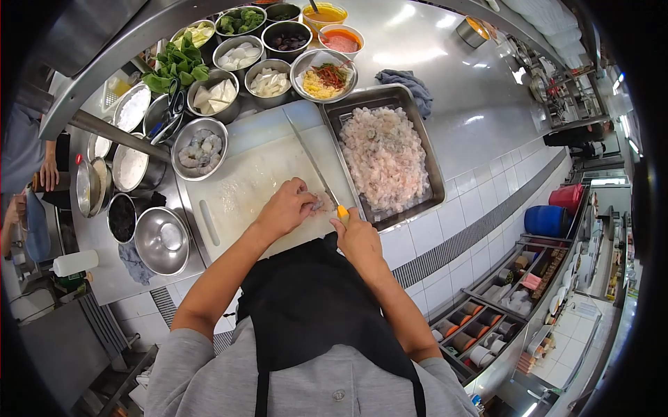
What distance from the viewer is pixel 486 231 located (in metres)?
1.869

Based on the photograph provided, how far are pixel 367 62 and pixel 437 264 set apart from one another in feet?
6.077

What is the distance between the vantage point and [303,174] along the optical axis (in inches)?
19.86

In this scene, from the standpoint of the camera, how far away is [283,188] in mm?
426

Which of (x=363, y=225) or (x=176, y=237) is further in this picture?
(x=176, y=237)

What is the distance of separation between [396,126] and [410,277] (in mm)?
1643

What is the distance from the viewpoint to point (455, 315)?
4.657 feet

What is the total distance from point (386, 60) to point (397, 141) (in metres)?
1.075

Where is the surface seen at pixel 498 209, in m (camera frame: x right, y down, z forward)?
(2.007, -0.022, 1.857)

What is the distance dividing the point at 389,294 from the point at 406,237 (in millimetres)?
1341

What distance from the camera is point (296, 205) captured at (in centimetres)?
41.4

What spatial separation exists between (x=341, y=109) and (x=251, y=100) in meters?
0.272

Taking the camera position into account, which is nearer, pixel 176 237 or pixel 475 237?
pixel 176 237

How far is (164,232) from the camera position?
46.8 centimetres

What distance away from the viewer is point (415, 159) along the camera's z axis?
1.850ft

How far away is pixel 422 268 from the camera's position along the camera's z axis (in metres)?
1.789

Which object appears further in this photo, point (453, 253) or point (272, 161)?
point (453, 253)

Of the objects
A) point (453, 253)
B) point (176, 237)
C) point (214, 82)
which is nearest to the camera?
point (214, 82)

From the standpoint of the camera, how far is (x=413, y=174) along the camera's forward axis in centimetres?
53.4

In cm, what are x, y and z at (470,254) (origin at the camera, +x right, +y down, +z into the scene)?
(150.4, 43.9, 179.1)

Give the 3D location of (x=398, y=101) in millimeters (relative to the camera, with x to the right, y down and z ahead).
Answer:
(231, -344, 576)

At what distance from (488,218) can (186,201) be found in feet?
8.368

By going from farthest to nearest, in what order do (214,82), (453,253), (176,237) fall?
(453,253) → (176,237) → (214,82)
